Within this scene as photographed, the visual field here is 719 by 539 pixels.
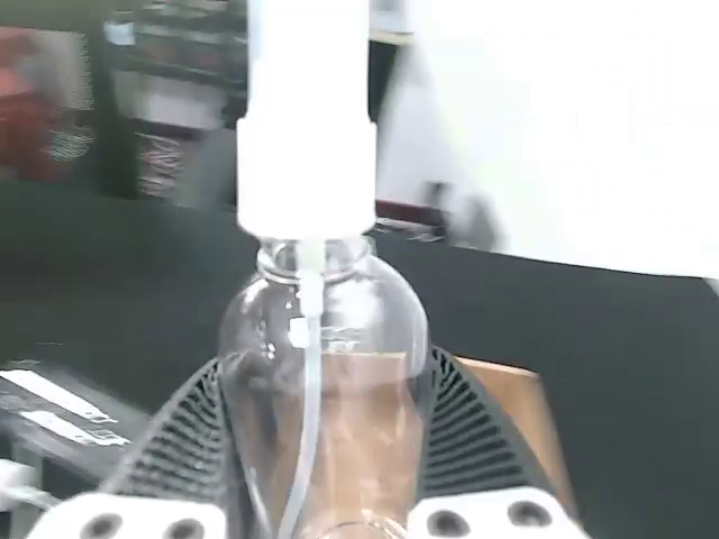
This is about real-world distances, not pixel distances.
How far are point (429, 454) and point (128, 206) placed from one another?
46.3 cm

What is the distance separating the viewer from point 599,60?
34.64 inches

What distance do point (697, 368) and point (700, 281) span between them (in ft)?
0.483

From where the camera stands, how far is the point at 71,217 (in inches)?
17.92

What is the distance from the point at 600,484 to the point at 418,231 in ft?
4.644

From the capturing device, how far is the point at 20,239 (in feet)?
1.372

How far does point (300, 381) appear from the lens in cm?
9.8

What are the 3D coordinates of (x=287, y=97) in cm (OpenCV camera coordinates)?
(-1.1, -2.7, 8.3)

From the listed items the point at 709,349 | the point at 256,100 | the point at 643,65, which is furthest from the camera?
the point at 643,65

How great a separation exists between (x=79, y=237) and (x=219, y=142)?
448 millimetres

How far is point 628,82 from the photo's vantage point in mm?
806

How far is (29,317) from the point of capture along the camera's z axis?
0.354m

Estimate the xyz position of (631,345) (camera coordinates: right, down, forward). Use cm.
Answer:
(24.5, 7.1, 44.9)

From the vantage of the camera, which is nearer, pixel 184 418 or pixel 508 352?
pixel 184 418

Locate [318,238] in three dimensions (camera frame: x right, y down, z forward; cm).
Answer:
(-0.6, -0.5, 9.0)

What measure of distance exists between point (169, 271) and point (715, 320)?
1.669 feet

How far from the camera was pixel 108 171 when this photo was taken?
600 millimetres

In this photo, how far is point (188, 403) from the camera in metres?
0.102

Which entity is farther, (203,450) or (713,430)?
(713,430)

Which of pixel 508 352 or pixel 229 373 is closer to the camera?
pixel 229 373

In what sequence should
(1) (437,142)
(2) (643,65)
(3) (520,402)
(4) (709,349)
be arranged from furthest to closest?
(1) (437,142) → (2) (643,65) → (4) (709,349) → (3) (520,402)

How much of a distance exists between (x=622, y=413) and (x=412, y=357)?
13.96 inches

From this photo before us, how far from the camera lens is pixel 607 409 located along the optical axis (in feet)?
1.274
